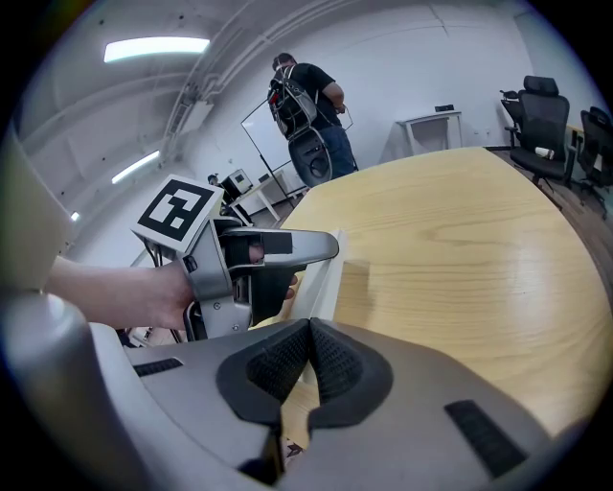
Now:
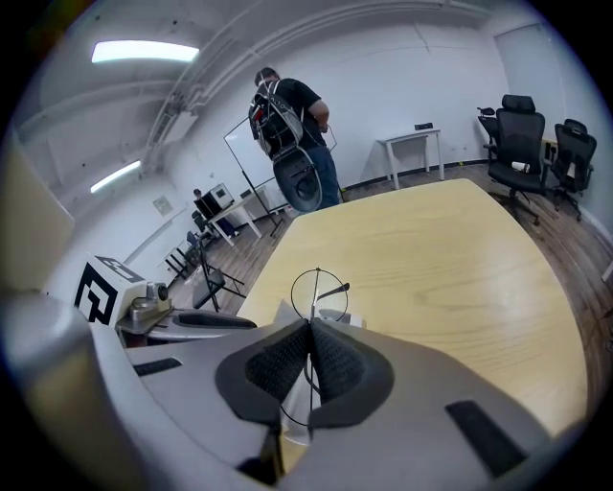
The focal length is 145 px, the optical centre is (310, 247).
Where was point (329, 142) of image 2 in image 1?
[345, 122]
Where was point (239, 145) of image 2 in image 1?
[256, 130]
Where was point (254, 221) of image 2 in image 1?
[272, 205]
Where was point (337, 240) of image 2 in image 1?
[346, 199]
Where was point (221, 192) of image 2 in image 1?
[240, 177]
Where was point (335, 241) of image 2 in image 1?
[344, 200]
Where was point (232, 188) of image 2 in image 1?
[250, 173]
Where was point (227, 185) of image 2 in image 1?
[245, 170]
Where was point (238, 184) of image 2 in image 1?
[256, 169]
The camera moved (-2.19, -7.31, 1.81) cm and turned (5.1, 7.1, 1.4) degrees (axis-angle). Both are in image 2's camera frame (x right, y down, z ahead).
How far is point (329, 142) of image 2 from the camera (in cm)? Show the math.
In image 1: (345, 122)
Lens distortion: too large to triangulate
Depth ≈ 225.7 cm
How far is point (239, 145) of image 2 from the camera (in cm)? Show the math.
In image 1: (256, 130)
Lens distortion: too large to triangulate
Depth ≈ 175.8 cm
